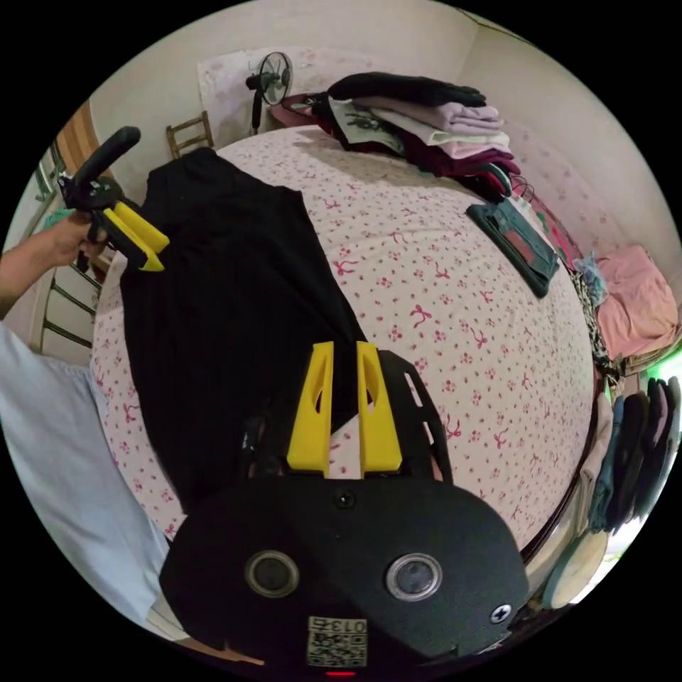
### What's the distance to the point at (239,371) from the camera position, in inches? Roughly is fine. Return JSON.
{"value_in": 7}

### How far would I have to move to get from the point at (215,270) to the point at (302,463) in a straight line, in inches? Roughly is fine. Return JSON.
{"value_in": 9}

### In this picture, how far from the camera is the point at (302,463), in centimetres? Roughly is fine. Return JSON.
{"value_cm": 6}

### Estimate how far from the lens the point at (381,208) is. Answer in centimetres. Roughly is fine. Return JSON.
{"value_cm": 29}

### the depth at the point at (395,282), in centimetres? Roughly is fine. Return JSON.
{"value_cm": 24}

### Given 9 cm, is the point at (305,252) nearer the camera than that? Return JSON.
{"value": false}

